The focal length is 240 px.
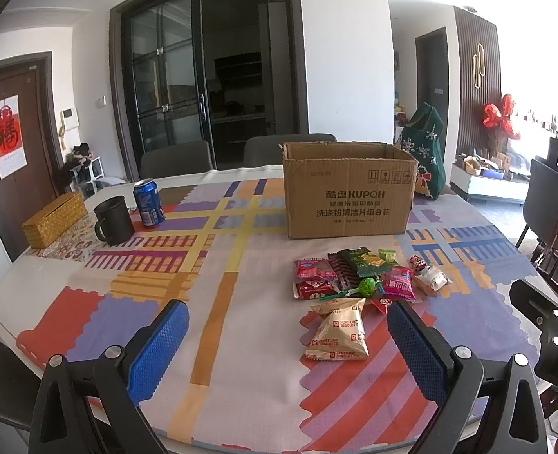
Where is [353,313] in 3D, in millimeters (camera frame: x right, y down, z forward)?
(82, 95, 245)

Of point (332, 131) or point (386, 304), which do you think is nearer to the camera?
point (386, 304)

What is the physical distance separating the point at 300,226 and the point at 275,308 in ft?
0.552

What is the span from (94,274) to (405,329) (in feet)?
1.761

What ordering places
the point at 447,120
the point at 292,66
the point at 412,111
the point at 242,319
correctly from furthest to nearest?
the point at 412,111
the point at 447,120
the point at 292,66
the point at 242,319

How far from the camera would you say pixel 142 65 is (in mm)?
1411

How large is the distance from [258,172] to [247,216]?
343 mm

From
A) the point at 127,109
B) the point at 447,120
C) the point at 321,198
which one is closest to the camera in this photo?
the point at 321,198

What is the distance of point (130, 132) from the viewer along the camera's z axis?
168.0 centimetres

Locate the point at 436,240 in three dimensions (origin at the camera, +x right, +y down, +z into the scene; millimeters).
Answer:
(306, 26, 398)

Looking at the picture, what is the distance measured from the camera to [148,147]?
5.900ft

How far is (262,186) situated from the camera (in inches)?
27.74

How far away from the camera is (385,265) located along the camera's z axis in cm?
31.0

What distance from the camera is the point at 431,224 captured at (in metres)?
0.452

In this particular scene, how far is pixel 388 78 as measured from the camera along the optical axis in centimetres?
126.9

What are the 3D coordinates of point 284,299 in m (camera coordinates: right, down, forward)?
(0.007, 0.099, 0.319)

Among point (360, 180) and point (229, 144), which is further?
point (229, 144)

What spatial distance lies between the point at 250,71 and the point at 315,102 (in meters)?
2.487

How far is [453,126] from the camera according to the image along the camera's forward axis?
80.02 inches

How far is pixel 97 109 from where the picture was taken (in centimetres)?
148.1

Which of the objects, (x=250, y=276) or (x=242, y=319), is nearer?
(x=242, y=319)

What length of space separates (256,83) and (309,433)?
3974mm

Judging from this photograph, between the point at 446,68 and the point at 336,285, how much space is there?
11.198ft
